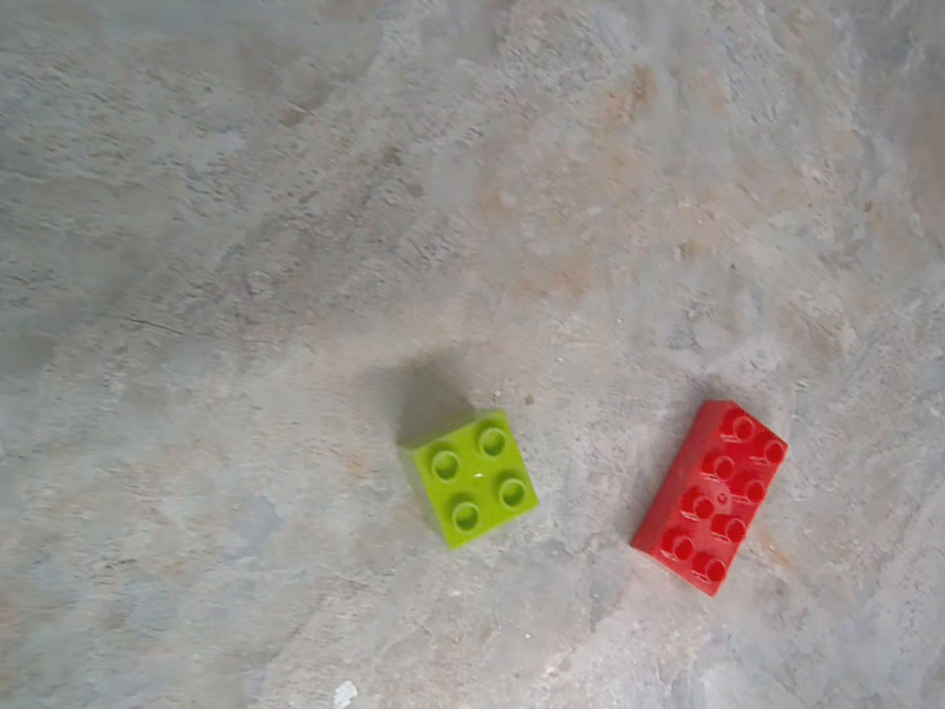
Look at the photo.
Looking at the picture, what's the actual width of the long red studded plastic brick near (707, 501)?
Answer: ~1.4 inches.
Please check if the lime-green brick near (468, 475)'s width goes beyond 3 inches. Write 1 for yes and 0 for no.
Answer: 0
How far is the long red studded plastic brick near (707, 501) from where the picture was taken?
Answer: ~10.1 inches.
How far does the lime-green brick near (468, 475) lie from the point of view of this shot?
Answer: ~8.4 inches.
